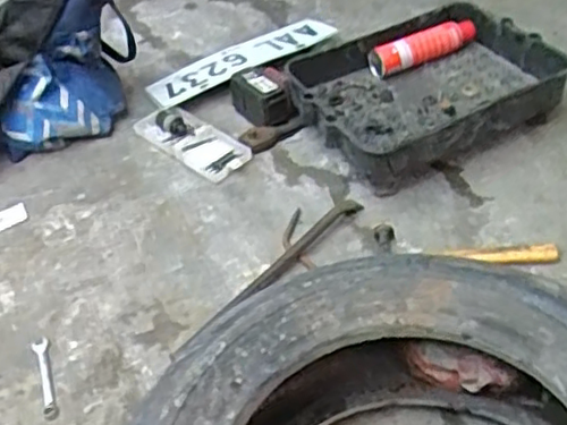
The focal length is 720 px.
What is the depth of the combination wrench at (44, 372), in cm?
90.5
